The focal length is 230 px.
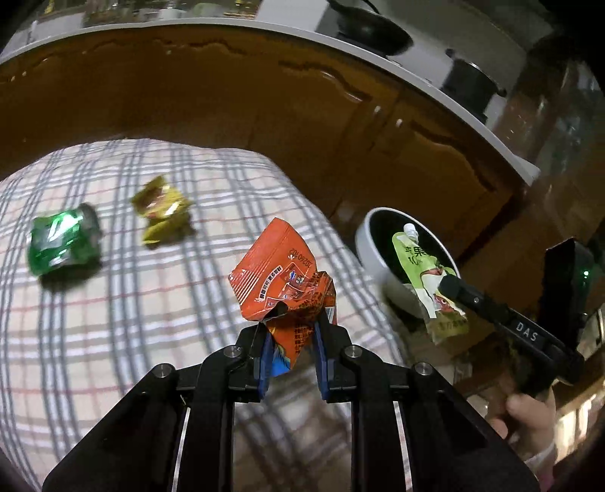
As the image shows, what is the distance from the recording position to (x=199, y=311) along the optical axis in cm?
18.1

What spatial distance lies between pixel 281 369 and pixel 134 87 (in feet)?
4.848

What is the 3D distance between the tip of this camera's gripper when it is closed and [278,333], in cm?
3.0

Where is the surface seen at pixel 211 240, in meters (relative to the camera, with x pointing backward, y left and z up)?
(-0.233, 0.083, 0.010)

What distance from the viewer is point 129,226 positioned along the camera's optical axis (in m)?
0.204

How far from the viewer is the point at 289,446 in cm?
12.2

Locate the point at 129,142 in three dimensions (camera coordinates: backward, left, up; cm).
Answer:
(-39.2, 36.2, 23.9)

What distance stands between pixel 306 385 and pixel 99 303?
18.5 centimetres

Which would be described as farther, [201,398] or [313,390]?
[313,390]

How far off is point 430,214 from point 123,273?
757 mm

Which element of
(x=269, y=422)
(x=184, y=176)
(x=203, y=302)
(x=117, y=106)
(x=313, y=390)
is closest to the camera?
(x=269, y=422)

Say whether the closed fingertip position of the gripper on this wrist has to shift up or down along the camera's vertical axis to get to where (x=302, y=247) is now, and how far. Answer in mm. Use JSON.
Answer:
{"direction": "up", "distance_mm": 36}

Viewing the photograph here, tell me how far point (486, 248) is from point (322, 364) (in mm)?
843

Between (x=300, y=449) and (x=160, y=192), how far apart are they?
25.1cm

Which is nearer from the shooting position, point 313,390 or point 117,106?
point 313,390

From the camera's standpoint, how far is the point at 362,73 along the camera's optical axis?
1.613ft

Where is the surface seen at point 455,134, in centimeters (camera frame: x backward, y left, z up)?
(-46.7, -45.2, 31.7)

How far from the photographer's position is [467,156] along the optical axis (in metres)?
0.481

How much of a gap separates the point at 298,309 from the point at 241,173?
273mm

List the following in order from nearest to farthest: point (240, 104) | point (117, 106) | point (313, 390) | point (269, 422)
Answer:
point (269, 422), point (313, 390), point (240, 104), point (117, 106)

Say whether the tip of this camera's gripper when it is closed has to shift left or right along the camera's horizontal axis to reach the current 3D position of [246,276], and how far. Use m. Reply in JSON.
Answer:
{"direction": "left", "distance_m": 0.022}

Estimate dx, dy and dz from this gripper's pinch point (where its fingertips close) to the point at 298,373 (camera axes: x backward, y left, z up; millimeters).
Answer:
(-39, -6, -64)

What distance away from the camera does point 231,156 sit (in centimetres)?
35.7

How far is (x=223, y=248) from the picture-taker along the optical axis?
0.760 ft

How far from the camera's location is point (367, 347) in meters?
0.198

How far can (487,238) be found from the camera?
0.604 m

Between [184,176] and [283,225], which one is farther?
[184,176]
